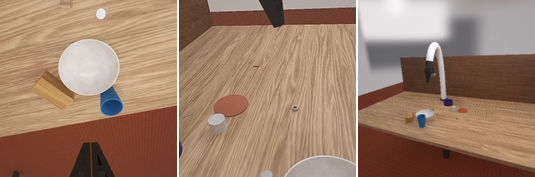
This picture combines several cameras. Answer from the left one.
- front-most of the coin at (x=100, y=13), the cup at (x=111, y=104): the coin
- the bowl at (x=89, y=67) range from camera: 15.4 in
- depth diff the spot at (x=104, y=141) - the spot at (x=155, y=79): 62.6 in
- the block at (x=66, y=3) depth (from camera): 11.3 in
- viewer distance to the spot at (x=171, y=149): 86.3 in
- the spot at (x=128, y=81) depth estimate: 16.8 in
- the spot at (x=26, y=144) observed depth: 79.6 in
- the spot at (x=70, y=150) depth (from camera): 83.9 in
